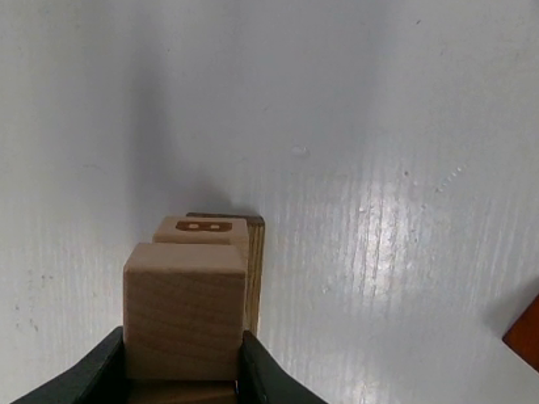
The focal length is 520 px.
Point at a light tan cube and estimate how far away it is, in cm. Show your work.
Location: (182, 289)
Edge pixels: (184, 244), (184, 379)
Apparent size = 379 - 244 = 135 px
Physical size: about 3.5 cm
Depth = focal length * physical size / apparent size = 520 * 3.5 / 135 = 13.5 cm
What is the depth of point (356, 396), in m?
0.221
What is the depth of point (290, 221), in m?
0.198
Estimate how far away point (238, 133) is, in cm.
18.8
